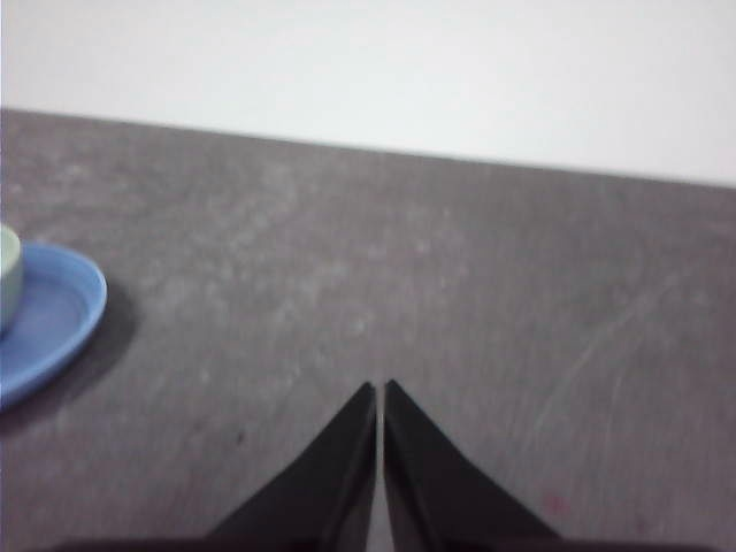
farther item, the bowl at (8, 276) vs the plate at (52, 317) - the plate
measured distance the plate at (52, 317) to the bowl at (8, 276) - 2.5 inches
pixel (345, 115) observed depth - 28.1 inches
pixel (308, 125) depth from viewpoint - 28.7 inches
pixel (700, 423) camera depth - 11.8 inches
